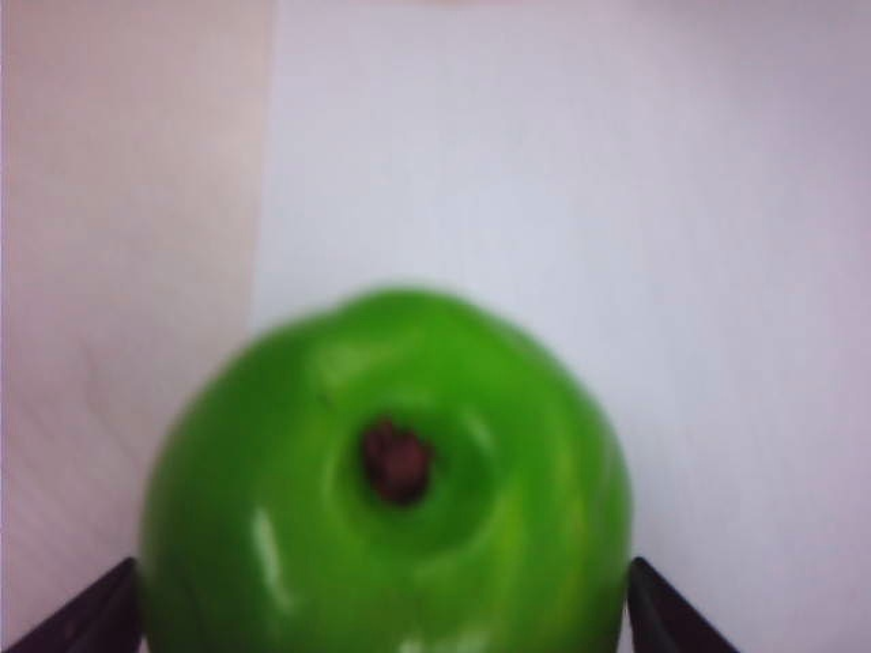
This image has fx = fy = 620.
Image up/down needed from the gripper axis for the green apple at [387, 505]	up
